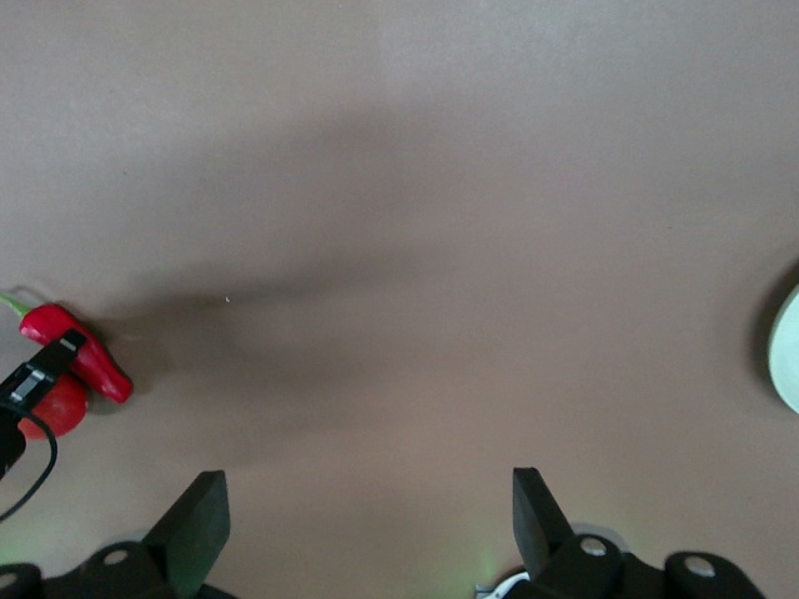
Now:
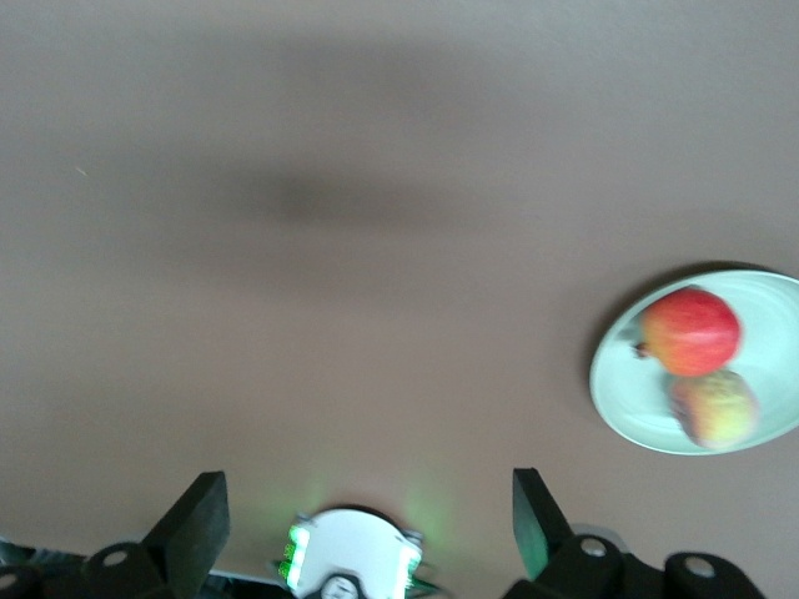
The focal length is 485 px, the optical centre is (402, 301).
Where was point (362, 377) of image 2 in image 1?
[522, 428]
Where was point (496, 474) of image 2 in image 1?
[679, 496]
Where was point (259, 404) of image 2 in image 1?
[421, 481]
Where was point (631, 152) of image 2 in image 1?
[754, 142]
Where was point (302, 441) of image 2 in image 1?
[470, 508]
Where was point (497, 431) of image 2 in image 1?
[672, 449]
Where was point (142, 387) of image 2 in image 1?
[304, 491]
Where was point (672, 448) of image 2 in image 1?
out of view
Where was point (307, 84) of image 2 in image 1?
[428, 167]
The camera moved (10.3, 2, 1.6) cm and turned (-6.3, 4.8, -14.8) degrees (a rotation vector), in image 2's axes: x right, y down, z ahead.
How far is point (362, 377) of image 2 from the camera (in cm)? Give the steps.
Same point in image 1: (522, 428)
Lens distortion: small
With the camera's turn undone = (522, 428) rotated by (6.3, -4.8, 14.8) degrees = (450, 392)
Disparity in x = 450 - 362 = 88 px
Pixels from centre = 450 - 402 = 48 px
Depth = (focal length * move right - pixels from centre * move ahead) / disparity = (485 * 10.3 - 48 * 1.6) / 88 = (4995.5 - 76.8) / 88 = 4918.7 / 88 = 55.9 cm
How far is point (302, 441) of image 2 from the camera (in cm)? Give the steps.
Same point in image 1: (470, 508)
Lens distortion: small
With the camera's turn undone = (470, 508) rotated by (6.3, -4.8, 14.8) degrees = (382, 452)
Disparity in x = 382 - 302 = 80 px
Pixels from centre = 382 - 402 = -20 px
Depth = (focal length * move right - pixels from centre * move ahead) / disparity = (485 * 10.3 - (-20) * 1.6) / 80 = (4995.5 - (-32)) / 80 = 5027.5 / 80 = 62.8 cm
